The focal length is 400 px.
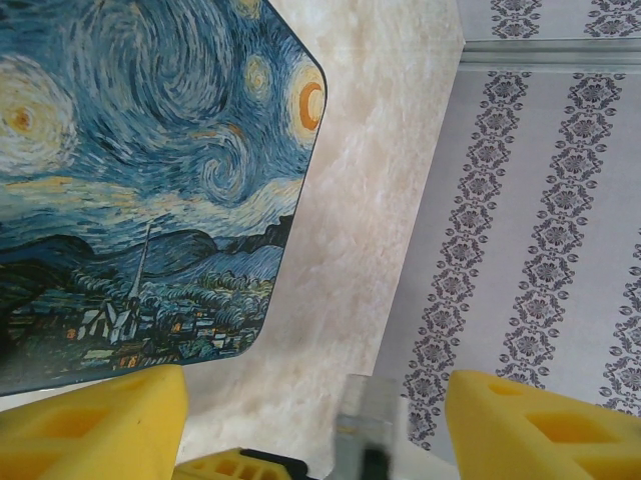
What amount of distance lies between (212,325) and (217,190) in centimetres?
5.1

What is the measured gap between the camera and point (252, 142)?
0.14 meters

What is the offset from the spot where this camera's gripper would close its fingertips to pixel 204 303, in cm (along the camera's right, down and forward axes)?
(-4.0, -1.3, 4.6)

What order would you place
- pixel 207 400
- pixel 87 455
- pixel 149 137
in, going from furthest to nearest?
1. pixel 207 400
2. pixel 149 137
3. pixel 87 455

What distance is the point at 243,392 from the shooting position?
12.37 inches

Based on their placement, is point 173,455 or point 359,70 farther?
point 359,70

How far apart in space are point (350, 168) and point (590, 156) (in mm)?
463

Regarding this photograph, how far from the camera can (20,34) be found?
0.248ft

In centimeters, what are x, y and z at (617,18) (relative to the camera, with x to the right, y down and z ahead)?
(43.9, -32.6, 56.6)

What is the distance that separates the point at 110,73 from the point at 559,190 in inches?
27.31

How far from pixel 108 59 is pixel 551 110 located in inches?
28.95

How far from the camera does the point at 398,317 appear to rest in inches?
27.58

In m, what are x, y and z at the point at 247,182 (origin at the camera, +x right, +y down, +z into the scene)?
(-0.024, -0.022, 0.144)

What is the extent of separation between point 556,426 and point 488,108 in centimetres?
73.1

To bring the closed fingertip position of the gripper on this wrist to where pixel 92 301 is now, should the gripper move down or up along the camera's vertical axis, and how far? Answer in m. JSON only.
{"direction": "up", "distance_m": 0.019}

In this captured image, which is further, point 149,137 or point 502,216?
point 502,216

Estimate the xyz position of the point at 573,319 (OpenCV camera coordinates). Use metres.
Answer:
(0.390, 0.115, 0.587)

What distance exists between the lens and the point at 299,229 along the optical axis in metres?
0.33

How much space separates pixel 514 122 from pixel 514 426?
0.72m

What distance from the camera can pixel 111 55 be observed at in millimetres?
91

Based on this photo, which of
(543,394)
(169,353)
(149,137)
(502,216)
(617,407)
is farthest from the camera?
(502,216)

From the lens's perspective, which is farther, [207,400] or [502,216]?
[502,216]

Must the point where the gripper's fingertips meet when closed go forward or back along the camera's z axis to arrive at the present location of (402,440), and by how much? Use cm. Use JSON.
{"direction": "forward", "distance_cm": 5.1}

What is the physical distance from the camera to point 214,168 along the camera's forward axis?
0.13 m

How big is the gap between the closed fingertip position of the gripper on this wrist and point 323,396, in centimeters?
39.9

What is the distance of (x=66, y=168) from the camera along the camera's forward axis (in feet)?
0.29

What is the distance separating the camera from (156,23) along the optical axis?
0.324 feet
